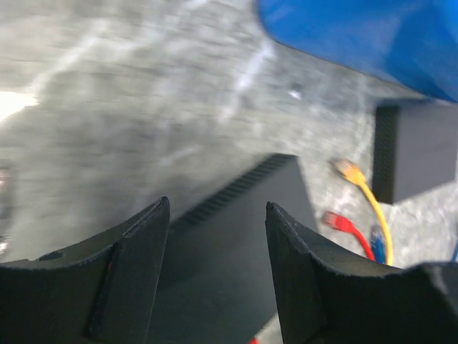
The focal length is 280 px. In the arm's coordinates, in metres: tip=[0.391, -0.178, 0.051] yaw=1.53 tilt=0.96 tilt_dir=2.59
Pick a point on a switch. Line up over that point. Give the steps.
Switch: at (243, 244)
Spot straight below the gripper: (186, 197)
Error right in the image: about 0.027 m
Error up in the image: about -0.028 m
Image right, in the arm's axes = (cos(yaw), sin(yaw)) = (cos(1.53), sin(1.53)) = (0.041, 0.999)
Image up, in the arm's axes = (-sin(yaw), cos(yaw)) = (-0.999, 0.041)
Move = error right * image right + error up * image up = 0.027 * (0.041, 0.999) + (-0.028) * (-0.999, 0.041) = (0.029, 0.026) m
Goal = tip + move = (0.391, -0.178) + (0.029, 0.026) = (0.420, -0.152) m
Distance to move = sqrt(0.029^2 + 0.026^2) = 0.039 m
Lined up to begin with (within 0.02 m)? 0.039 >= 0.02, so no
